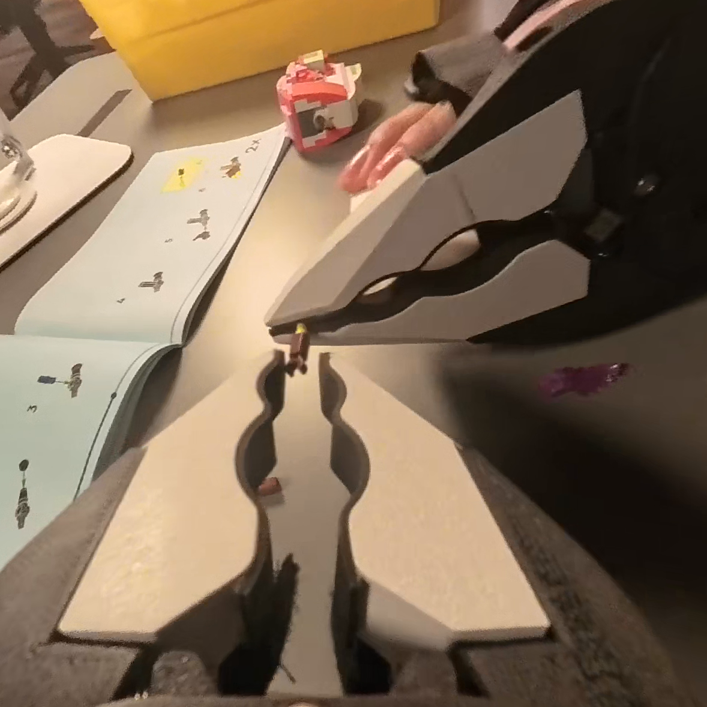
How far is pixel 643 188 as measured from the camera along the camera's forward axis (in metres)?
0.147

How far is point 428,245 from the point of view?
0.477 feet

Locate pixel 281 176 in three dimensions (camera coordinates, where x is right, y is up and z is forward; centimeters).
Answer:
(-5.1, 11.3, 32.6)

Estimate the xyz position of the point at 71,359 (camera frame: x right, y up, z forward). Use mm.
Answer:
(-143, -4, 229)

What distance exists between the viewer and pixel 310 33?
411 mm

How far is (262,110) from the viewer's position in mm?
396

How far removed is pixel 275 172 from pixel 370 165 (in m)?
0.178

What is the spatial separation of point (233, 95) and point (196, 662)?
18.18 inches

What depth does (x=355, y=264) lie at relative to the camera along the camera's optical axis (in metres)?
0.144

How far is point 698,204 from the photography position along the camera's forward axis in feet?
0.506

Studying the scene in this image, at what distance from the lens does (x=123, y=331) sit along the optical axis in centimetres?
25.4

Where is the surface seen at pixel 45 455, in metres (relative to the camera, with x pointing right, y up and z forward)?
(-0.141, -0.046, 0.201)

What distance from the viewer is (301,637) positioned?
142mm

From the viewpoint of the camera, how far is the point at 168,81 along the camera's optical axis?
45.2 cm
